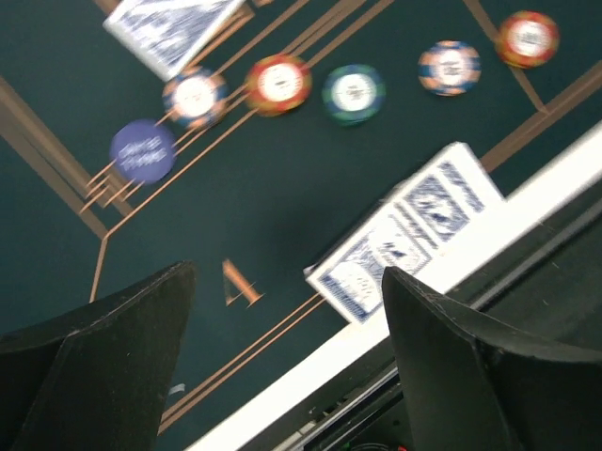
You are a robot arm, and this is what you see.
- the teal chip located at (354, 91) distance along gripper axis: 0.17 meters
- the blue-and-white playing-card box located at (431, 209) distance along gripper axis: 0.12 meters
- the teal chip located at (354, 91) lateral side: right
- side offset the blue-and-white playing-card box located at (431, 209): right by 0.11 meters
